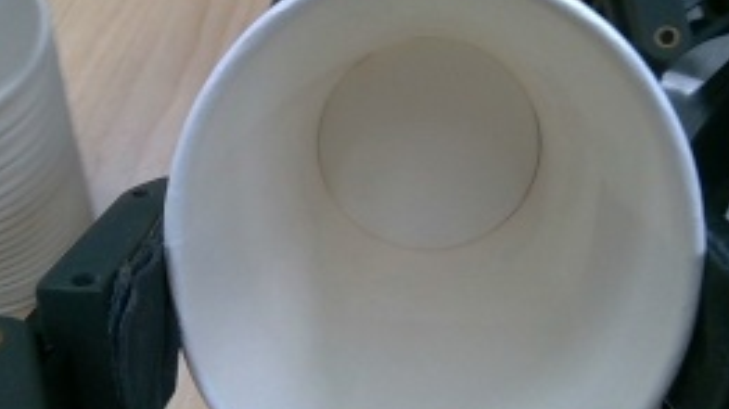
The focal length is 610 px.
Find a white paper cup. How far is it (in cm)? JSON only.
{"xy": [438, 237], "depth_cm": 13.8}
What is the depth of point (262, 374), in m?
0.091
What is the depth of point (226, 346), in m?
0.088
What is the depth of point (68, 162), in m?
0.193
